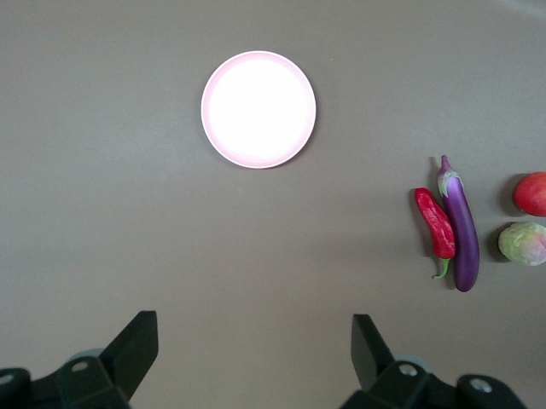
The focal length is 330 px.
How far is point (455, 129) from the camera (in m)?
0.584
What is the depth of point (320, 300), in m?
0.625
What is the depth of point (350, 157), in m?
0.593
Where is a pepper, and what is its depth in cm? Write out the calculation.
Pixel: (435, 216)
Edge pixels: (427, 189), (447, 270)
Size in pixels = √((447 - 427)² + (270 - 189)²) = 83 px
True size ≈ 15.4 cm
Depth = focal length · true size / size in pixels = 330 · 15.4 / 83 = 61.2 cm
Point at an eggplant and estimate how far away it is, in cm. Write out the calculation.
Pixel: (450, 185)
Edge pixels: (449, 164), (471, 288)
Size in pixels = √((471 - 449)² + (288 - 164)²) = 126 px
True size ≈ 22.3 cm
Depth = focal length · true size / size in pixels = 330 · 22.3 / 126 = 58.4 cm
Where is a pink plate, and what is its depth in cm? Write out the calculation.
Pixel: (258, 106)
Edge pixels: (258, 51), (258, 168)
Size in pixels = 168 - 51 = 117 px
True size ≈ 19.7 cm
Depth = focal length · true size / size in pixels = 330 · 19.7 / 117 = 55.6 cm
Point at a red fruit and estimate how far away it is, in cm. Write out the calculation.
Pixel: (530, 193)
Edge pixels: (529, 175), (529, 213)
Size in pixels = 213 - 175 = 38 px
True size ≈ 6.5 cm
Depth = focal length · true size / size in pixels = 330 · 6.5 / 38 = 56.4 cm
